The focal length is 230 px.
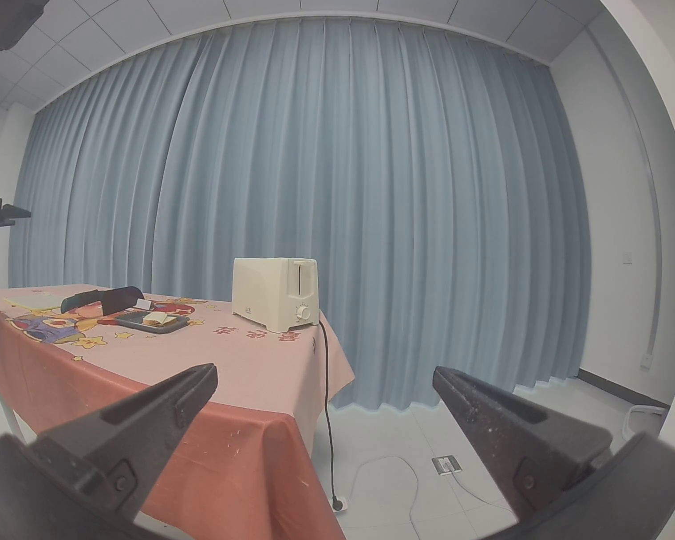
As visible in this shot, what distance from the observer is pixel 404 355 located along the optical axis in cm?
131.1

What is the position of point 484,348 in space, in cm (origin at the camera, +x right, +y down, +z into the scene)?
(96.1, 52.0, 133.6)

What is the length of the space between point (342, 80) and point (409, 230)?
109.8 centimetres

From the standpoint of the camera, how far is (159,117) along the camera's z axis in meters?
1.215

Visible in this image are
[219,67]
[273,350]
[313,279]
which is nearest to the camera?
[273,350]

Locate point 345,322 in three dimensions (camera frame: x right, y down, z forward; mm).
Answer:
(46, 298, 1291)

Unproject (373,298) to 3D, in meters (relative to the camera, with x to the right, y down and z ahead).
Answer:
(0.202, 0.161, 1.296)

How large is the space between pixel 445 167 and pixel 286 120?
101.9 cm

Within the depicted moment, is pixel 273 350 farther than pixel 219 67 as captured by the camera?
No

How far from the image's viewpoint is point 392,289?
1.307 m

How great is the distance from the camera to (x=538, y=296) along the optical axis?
4.278 ft

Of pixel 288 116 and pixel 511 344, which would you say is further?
pixel 511 344

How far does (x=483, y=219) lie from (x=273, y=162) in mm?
1337

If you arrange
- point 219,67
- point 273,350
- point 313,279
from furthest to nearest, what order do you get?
point 219,67, point 313,279, point 273,350

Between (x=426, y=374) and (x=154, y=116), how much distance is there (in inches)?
102.72

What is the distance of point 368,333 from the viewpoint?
129.7cm

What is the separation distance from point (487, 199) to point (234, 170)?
1.594 meters

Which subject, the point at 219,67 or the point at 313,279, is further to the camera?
the point at 219,67

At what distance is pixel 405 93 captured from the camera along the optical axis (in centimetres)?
125.3

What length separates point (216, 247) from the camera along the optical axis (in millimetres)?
1250

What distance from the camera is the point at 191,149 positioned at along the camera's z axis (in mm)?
1249

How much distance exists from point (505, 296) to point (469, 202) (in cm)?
63.7

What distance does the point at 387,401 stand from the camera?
135.1cm
